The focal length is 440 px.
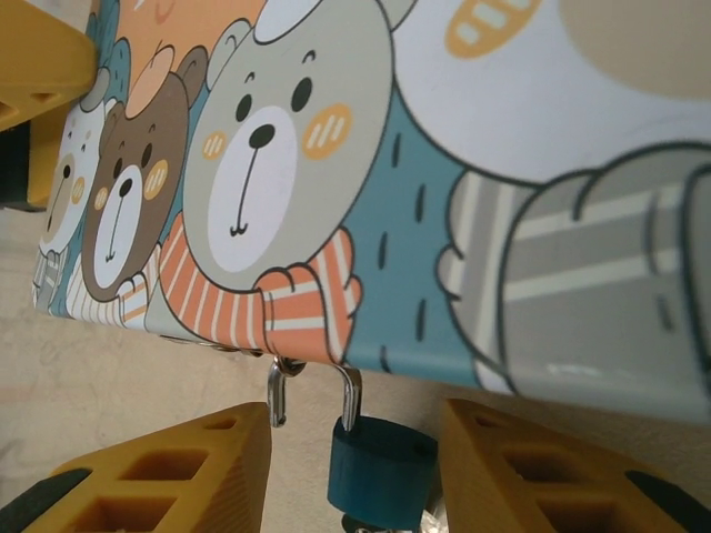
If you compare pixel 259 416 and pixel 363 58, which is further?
pixel 259 416

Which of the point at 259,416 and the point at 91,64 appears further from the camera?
the point at 91,64

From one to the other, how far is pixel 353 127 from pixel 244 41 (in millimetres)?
35

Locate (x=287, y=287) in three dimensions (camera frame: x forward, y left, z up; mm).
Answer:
(51, 8, -3)

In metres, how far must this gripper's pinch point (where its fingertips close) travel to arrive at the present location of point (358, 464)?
0.010

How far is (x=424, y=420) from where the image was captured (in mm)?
116

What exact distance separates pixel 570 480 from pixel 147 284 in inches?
3.05

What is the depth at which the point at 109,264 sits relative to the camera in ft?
0.298

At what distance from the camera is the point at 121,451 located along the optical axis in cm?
7.1

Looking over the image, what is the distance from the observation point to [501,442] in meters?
0.073

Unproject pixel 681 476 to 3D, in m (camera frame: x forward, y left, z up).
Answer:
(0.080, -0.060, -0.039)

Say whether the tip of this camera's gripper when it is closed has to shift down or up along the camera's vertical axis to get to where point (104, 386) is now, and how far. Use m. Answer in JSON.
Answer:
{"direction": "down", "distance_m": 0.041}

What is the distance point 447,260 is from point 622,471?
0.052 meters

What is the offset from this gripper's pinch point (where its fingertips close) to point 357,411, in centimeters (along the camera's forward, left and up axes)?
(1.0, 0.0, -0.1)

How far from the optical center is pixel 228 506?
6.7 cm

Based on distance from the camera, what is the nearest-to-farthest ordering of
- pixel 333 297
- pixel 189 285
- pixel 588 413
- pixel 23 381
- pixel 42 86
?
1. pixel 333 297
2. pixel 189 285
3. pixel 588 413
4. pixel 42 86
5. pixel 23 381

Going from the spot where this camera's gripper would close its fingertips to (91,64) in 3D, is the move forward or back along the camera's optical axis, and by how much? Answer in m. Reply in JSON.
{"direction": "forward", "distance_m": 0.031}

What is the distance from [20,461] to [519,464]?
423 mm

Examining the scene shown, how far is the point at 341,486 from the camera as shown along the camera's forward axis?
0.322 feet

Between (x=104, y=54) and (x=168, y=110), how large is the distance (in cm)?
6.0

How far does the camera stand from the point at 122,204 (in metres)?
0.092

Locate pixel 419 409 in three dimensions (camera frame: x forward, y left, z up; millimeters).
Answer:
(118, -18, -39)

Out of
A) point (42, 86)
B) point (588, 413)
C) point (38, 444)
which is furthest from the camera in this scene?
point (38, 444)

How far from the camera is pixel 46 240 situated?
0.129 meters

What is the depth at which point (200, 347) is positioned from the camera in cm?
19.8

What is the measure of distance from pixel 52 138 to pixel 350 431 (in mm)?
160

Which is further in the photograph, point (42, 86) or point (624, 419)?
point (42, 86)
